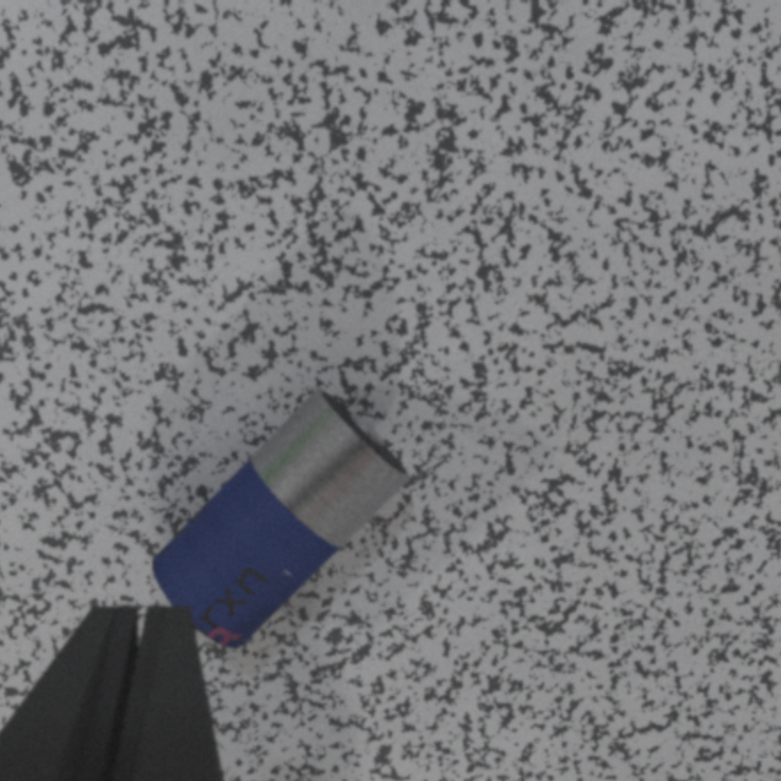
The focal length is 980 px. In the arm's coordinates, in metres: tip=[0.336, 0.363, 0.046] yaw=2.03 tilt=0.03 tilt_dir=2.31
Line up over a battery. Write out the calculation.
Battery: pixel (278, 520)
Going straight down, the gripper lands at: (175, 426)
Gap right in the image ≈ 0.020 m
Gap up in the image ≈ -0.011 m
Image right, in the arm's axes = (cos(yaw), sin(yaw)) = (cos(2.03), sin(2.03)) = (-0.443, 0.896)
Image up, in the arm's axes = (-sin(yaw), cos(yaw)) = (-0.896, -0.443)
Move = gap right × image right + gap up × image up = 0.020 × (-0.443, 0.896) + (-0.011) × (-0.896, -0.443) = (0.001, 0.023) m
Target = tip + move = (0.336, 0.363) + (0.001, 0.023) = (0.337, 0.386) m
Length of the move = √(0.001² + 0.023²) = 0.023 m
Lined up already (within 0.02 m)? 0.023 ≥ 0.02, so no
